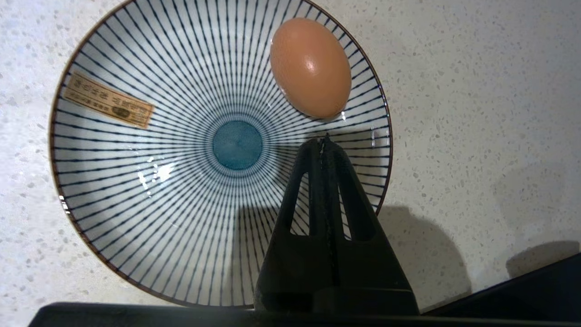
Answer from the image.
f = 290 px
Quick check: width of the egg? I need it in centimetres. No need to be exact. 4
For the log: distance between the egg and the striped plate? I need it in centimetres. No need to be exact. 12
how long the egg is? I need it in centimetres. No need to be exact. 6
